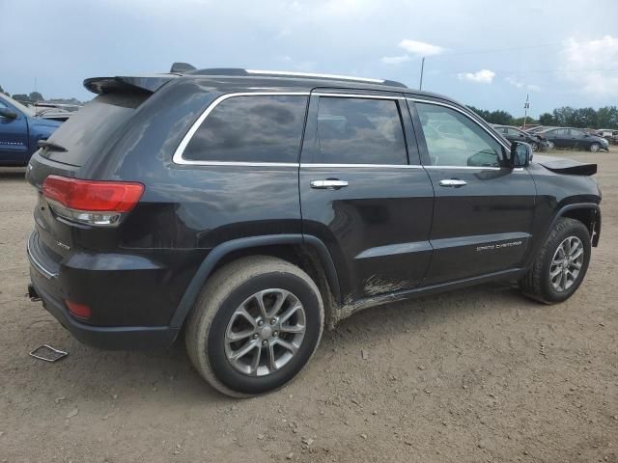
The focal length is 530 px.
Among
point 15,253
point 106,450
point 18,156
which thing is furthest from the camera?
point 18,156

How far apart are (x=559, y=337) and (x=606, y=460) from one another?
1.45 metres

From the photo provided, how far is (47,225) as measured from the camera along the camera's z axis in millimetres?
2854

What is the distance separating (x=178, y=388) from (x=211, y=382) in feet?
1.14

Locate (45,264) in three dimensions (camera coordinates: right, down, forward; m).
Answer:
(-1.41, 0.18, 2.86)

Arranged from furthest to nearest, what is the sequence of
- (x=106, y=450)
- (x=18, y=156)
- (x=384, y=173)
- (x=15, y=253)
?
(x=18, y=156) > (x=15, y=253) > (x=384, y=173) > (x=106, y=450)

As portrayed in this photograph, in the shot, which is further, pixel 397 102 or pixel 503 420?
pixel 397 102

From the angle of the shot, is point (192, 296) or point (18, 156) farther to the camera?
point (18, 156)

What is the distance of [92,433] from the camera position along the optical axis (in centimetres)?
269

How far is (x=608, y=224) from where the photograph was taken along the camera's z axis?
8.24 m

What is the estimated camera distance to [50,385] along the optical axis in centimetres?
309

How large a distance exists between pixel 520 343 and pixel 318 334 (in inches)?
63.8

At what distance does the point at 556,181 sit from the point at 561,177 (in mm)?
100

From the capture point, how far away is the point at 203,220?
2.66 m

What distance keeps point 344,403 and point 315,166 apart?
137 centimetres

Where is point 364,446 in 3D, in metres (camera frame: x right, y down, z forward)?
(0.28, 1.08, 2.67)

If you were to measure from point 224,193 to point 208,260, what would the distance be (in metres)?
0.36

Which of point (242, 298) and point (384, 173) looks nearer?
point (242, 298)

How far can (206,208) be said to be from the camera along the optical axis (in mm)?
2666

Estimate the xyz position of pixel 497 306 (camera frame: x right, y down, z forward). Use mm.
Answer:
(1609, 638, 4535)

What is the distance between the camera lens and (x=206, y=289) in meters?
2.82

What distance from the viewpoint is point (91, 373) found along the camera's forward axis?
10.6ft

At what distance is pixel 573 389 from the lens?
3.23 m
